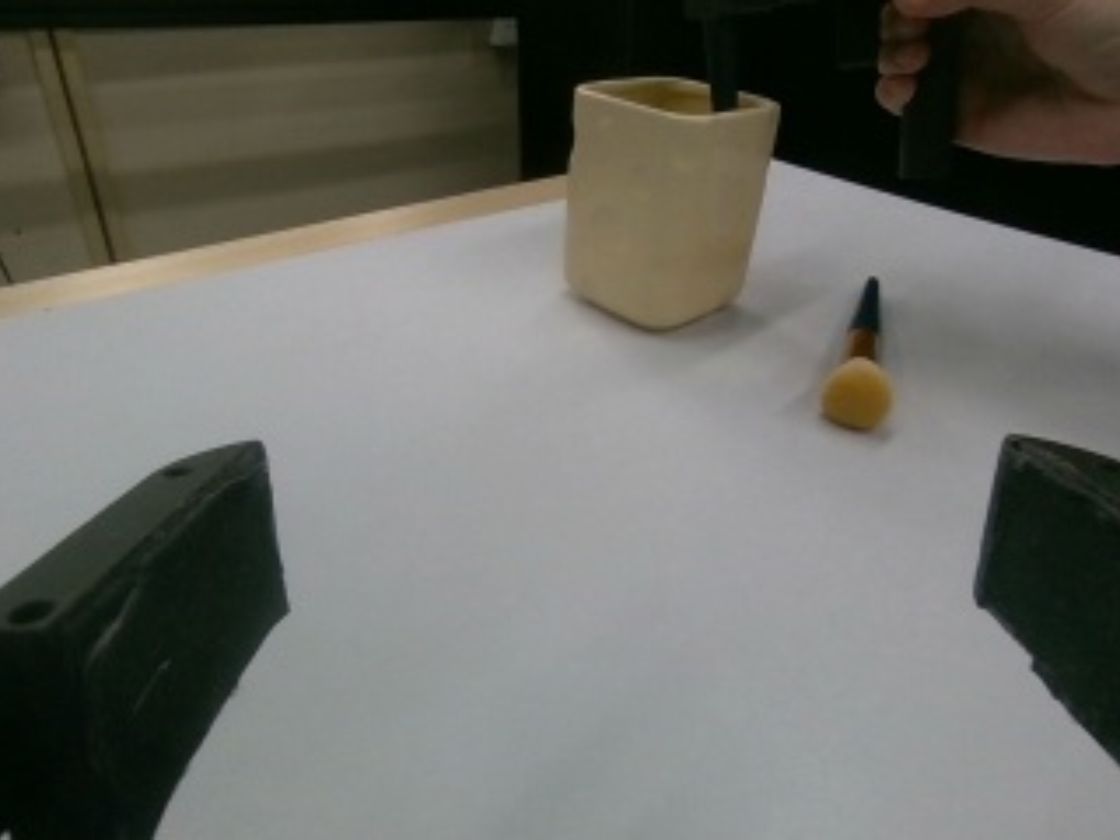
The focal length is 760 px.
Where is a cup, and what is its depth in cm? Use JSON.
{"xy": [670, 166], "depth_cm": 34.3}
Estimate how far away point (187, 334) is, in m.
0.36
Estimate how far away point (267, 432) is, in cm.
30.0
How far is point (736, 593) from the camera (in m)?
0.24
